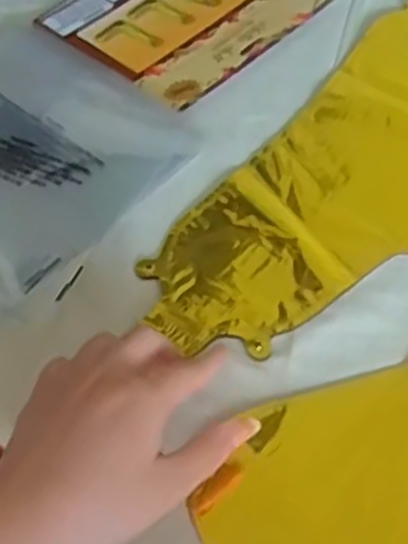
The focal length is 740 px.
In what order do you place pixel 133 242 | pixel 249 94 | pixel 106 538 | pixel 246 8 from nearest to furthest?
pixel 106 538, pixel 133 242, pixel 249 94, pixel 246 8

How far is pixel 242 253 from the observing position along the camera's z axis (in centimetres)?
49.5

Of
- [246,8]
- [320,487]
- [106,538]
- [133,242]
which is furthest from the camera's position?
[246,8]

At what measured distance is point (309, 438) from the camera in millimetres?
418

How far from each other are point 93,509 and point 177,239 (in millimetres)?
217

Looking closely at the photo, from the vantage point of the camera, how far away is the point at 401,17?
0.648 meters

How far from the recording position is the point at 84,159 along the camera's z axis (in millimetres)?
531

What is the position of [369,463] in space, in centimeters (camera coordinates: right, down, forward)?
(9.2, 10.7, 41.2)

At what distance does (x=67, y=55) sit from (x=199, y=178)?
169 millimetres

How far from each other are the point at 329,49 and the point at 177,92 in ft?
0.438

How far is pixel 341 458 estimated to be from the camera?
41.3 centimetres

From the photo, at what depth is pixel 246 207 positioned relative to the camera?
1.698 ft

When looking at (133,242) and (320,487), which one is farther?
(133,242)

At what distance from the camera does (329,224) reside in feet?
1.681

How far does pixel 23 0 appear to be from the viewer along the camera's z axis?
2.123 ft

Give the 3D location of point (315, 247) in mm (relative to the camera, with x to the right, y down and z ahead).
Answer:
(74, -15, 501)

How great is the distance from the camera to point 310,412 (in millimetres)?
428

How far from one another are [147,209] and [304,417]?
0.177m

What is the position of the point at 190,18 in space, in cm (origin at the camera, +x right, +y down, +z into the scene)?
(-1.2, -20.9, 64.2)

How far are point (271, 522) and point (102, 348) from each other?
0.422ft

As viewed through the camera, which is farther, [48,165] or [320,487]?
[48,165]

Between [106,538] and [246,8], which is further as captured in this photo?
[246,8]

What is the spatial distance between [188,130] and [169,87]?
5.1 cm
